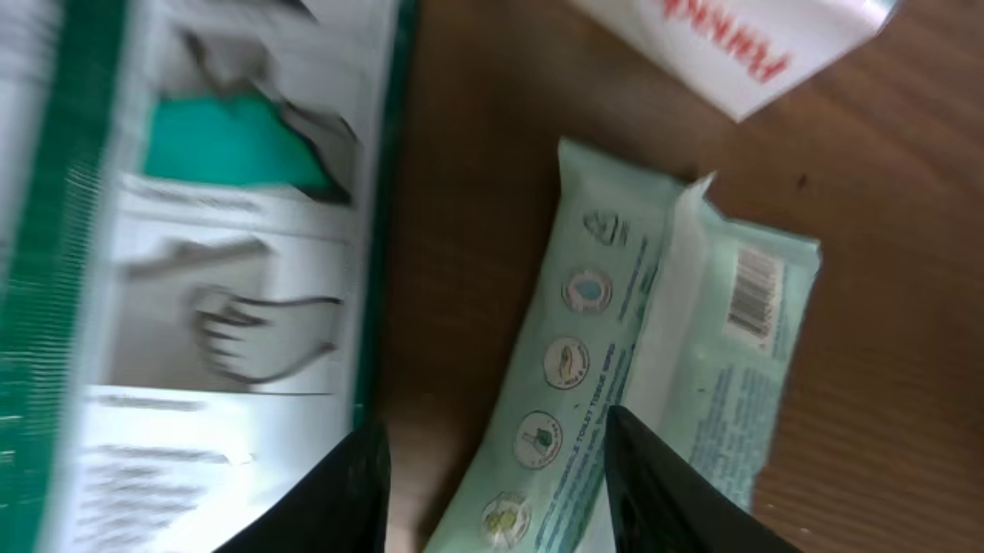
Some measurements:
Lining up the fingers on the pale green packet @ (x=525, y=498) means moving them 1.0 centimeters right and 3.3 centimeters down.
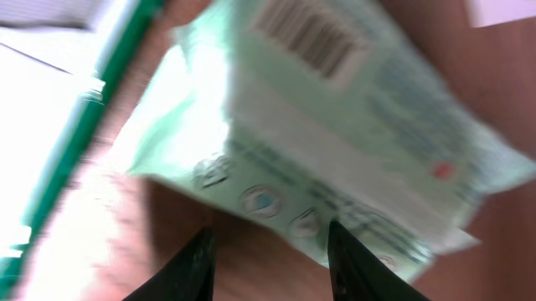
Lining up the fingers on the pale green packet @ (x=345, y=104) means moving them 3.0 centimeters right and 4.4 centimeters up.
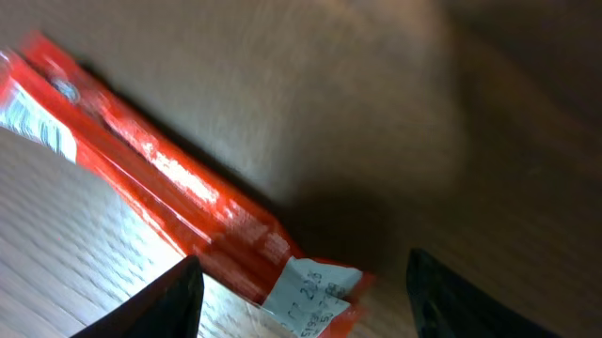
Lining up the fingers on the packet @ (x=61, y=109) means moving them 8.5 centimeters left and 4.5 centimeters up.
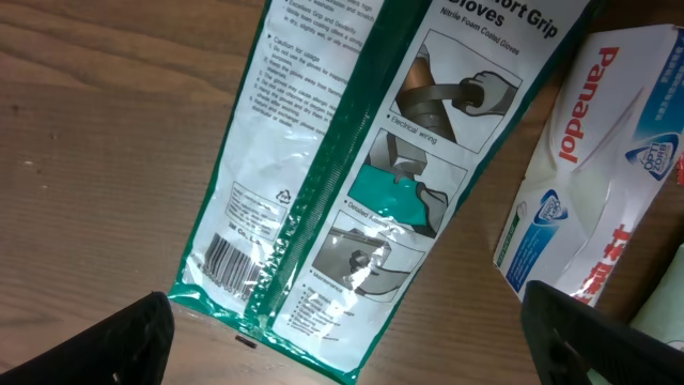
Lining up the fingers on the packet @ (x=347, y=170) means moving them 0.4 centimeters right and 0.7 centimeters up.
